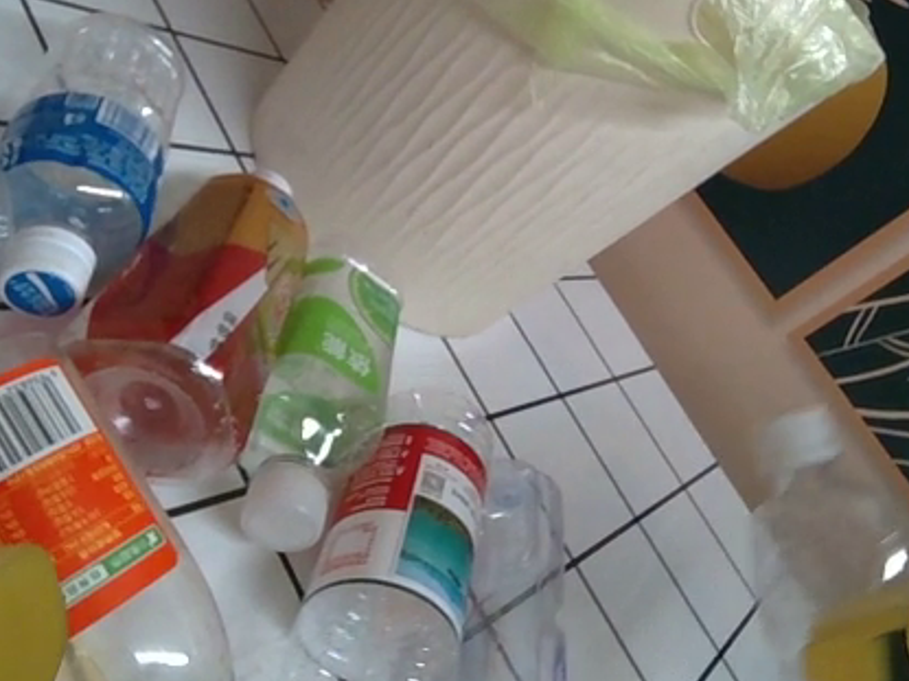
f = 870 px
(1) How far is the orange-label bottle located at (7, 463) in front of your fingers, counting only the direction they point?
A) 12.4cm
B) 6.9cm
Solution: A)
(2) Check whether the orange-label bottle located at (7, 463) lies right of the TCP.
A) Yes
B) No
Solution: B)
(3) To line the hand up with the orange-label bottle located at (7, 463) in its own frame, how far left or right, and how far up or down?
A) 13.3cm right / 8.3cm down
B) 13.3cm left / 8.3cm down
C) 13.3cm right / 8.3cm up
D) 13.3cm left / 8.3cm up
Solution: B)
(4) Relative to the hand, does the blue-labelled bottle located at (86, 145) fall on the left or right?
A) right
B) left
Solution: B)
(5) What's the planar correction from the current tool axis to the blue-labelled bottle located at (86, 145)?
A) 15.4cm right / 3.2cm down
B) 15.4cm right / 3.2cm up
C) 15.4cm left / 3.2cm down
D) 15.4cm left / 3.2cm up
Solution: C)
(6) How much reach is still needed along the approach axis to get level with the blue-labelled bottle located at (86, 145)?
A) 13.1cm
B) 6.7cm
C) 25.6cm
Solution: C)
